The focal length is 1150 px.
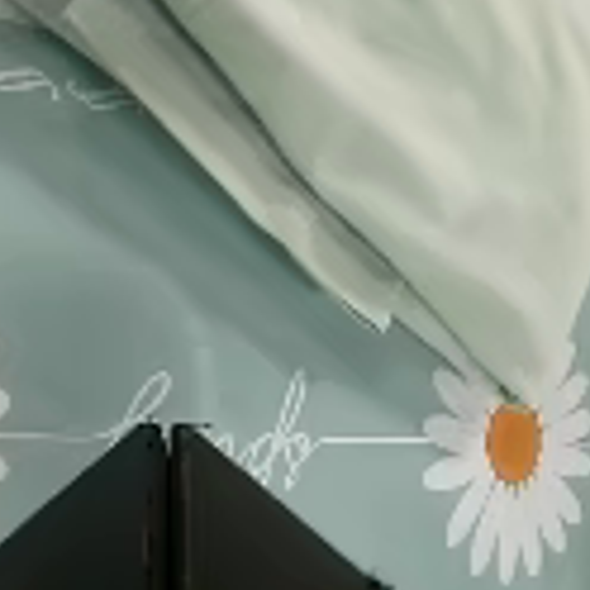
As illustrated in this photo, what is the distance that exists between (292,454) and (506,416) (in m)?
0.126

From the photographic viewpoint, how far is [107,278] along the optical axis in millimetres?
376

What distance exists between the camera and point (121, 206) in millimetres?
381

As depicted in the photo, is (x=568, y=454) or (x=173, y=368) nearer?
(x=173, y=368)

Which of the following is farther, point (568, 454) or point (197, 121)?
point (568, 454)

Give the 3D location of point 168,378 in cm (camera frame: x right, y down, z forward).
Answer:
(-4.3, 2.9, 39.2)

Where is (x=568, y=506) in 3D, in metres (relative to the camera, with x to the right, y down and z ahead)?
(0.124, 0.097, 0.538)

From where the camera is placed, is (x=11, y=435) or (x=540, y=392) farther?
(x=540, y=392)

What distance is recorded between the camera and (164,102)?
0.389 meters

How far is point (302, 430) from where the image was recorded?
0.431 m

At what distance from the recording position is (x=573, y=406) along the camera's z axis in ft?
1.781

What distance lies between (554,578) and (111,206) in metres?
0.280

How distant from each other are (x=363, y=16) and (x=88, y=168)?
148mm

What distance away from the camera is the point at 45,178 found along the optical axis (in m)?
0.363

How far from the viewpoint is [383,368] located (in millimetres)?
461

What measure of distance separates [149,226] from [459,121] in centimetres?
17.0

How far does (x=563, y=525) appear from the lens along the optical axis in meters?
0.535

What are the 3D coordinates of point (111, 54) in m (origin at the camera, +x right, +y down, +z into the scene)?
(-0.060, -0.079, 0.373)

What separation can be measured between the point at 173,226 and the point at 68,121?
5.3 centimetres

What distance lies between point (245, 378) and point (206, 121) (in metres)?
0.093

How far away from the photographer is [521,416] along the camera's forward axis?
51.8 centimetres
